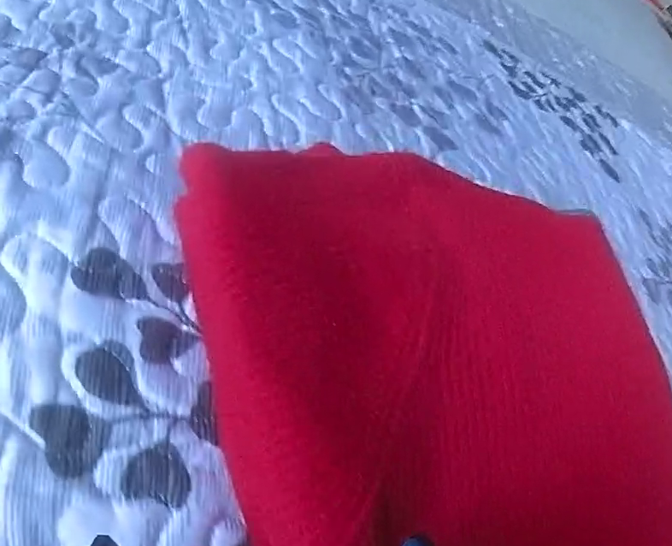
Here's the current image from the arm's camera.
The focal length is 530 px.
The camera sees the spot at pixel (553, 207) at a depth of 36.3 cm.
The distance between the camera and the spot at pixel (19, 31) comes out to 22.5 cm.
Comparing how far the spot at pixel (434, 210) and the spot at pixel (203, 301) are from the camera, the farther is the spot at pixel (434, 210).
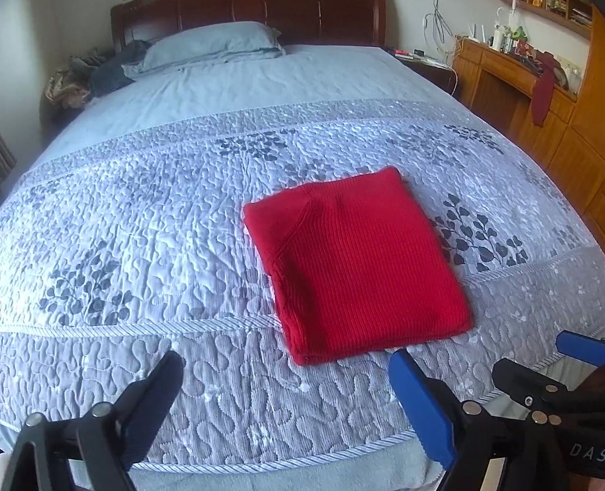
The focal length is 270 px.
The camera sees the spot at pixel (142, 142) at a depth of 61.5 cm.
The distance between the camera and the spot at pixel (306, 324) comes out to 24.9 cm.
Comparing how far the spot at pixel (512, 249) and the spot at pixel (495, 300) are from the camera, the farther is the spot at pixel (512, 249).
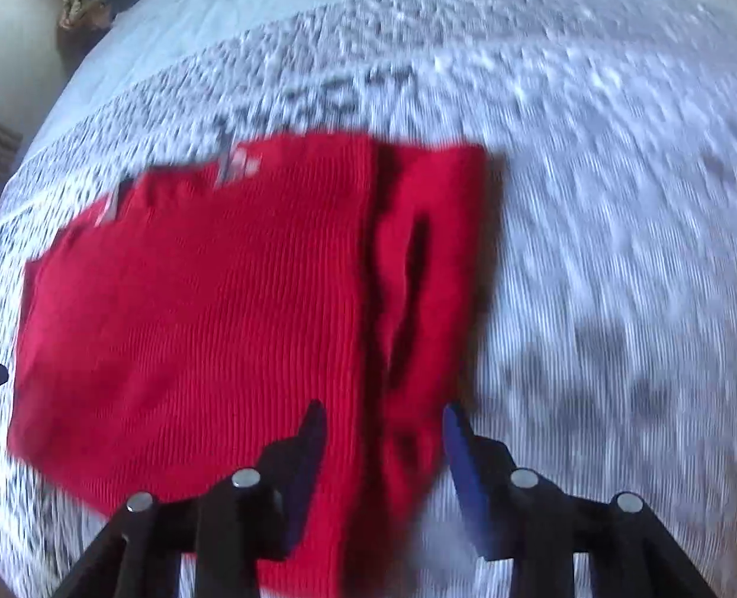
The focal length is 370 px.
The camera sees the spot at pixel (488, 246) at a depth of 17.2 cm.
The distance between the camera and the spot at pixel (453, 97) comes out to 21.3 cm.
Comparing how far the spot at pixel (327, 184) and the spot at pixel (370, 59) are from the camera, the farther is the spot at pixel (370, 59).
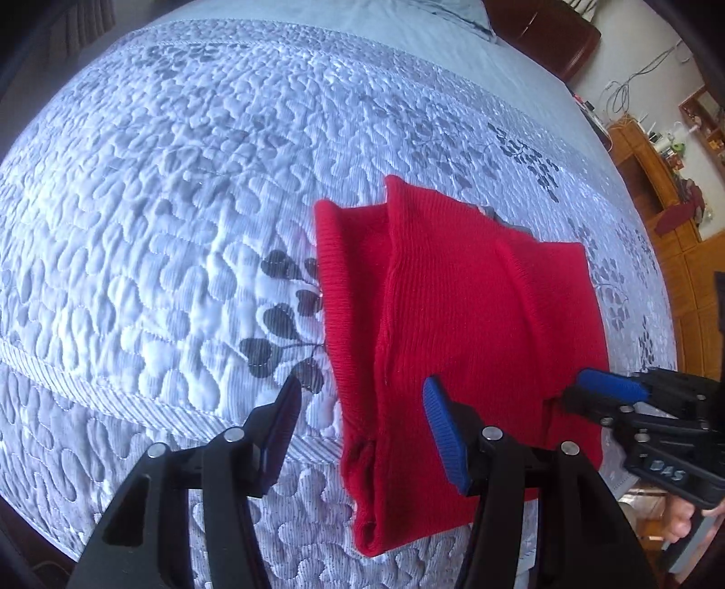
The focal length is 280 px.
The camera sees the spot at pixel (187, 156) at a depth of 17.2 cm.
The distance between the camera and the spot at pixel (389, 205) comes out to 21.2 cm.
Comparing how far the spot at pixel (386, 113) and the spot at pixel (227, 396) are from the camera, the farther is the spot at pixel (386, 113).
